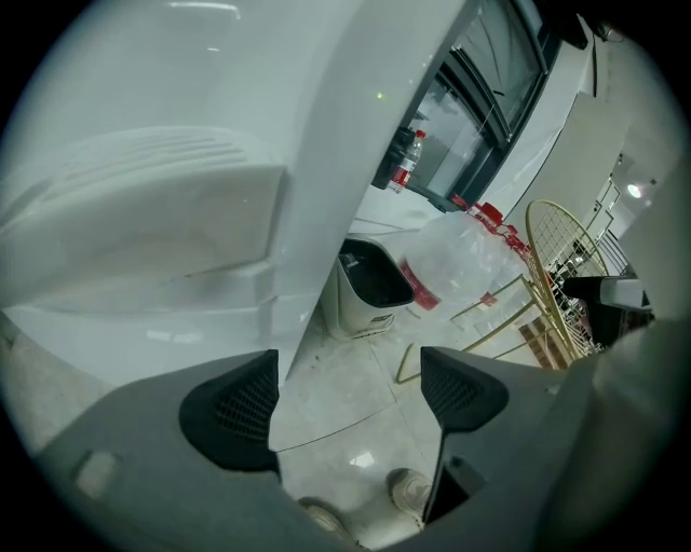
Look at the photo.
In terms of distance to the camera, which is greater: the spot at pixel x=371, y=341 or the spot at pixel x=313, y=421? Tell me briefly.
Looks like the spot at pixel x=371, y=341.
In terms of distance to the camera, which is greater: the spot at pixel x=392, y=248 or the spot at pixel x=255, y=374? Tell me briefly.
Looks like the spot at pixel x=392, y=248.
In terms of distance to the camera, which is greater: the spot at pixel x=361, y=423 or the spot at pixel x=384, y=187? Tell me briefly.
Looks like the spot at pixel x=384, y=187.
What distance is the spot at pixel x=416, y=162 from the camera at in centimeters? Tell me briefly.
It's roughly 46.3 centimetres from the lens.
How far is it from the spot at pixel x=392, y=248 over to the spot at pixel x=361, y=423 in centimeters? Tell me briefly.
Just about 55.7 centimetres.
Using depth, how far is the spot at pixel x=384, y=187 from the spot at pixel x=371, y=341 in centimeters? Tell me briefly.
~51.9 centimetres
